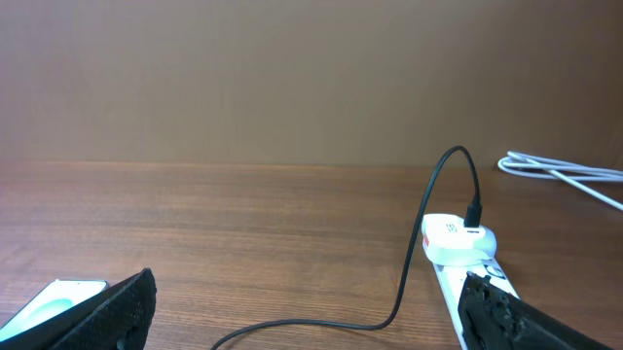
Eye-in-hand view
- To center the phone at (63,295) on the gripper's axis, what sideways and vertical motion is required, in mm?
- Move the gripper 261 mm to the left and 184 mm down.
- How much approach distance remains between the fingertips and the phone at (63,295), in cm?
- Around 17.5 cm forward.
